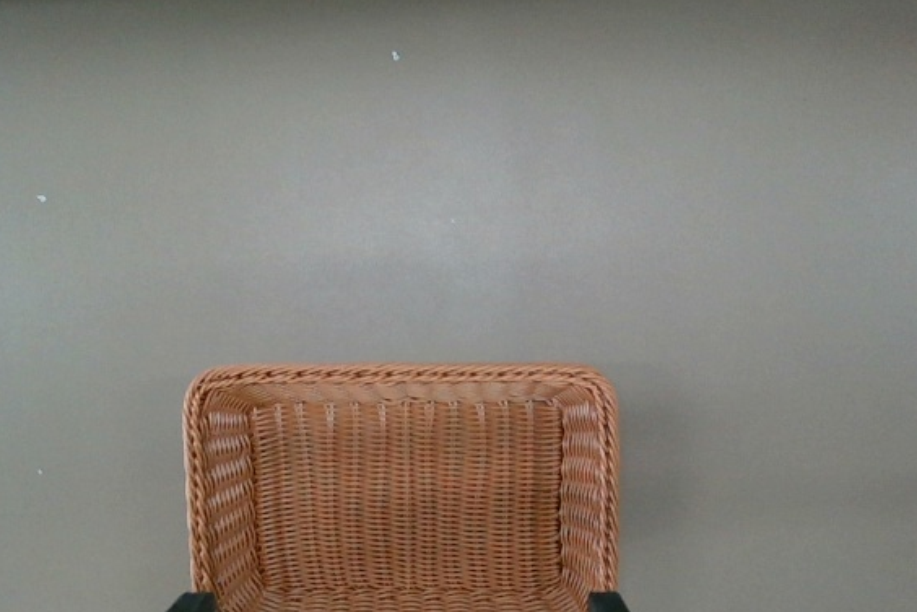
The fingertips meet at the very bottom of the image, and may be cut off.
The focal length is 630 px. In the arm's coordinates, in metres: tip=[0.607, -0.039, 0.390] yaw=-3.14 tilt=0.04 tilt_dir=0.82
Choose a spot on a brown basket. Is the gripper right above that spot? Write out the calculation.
Brown basket: pixel (384, 511)
Going straight down, the gripper lands at: (443, 390)
Error right in the picture ≈ -0.054 m
Error up in the picture ≈ -0.110 m
Picture right, in the arm's axes = (cos(yaw), sin(yaw)) = (cos(-3.14), sin(-3.14)) = (-1.000, -0.002)
Picture up, in the arm's axes = (-sin(yaw), cos(yaw)) = (0.002, -1.000)
Move = error right · picture right + error up · picture up = -0.054 · (-1.000, -0.002) + (-0.110) · (0.002, -1.000) = (0.054, 0.110) m
New position = tip + move = (0.607, -0.039) + (0.054, 0.110) = (0.661, 0.071) m
Length of the move = √(0.054² + 0.110²) = 0.123 m
Lined up (within 0.02 m)? 0.123 ≥ 0.02, so no
